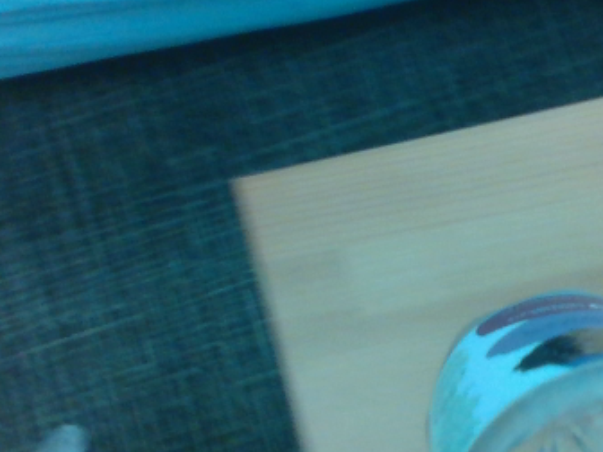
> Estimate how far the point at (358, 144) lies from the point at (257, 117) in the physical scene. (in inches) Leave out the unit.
3.8
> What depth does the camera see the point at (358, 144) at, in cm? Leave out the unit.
99.7
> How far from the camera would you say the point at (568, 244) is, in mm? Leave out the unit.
443
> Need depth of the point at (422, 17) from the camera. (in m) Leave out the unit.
1.011
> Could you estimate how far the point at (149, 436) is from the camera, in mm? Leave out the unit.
975
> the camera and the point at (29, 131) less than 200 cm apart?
yep
